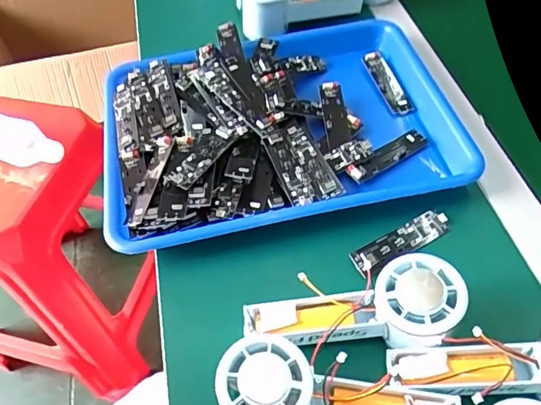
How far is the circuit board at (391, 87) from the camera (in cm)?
53.1
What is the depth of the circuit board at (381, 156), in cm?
46.5
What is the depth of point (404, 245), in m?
0.409
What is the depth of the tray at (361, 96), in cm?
49.0
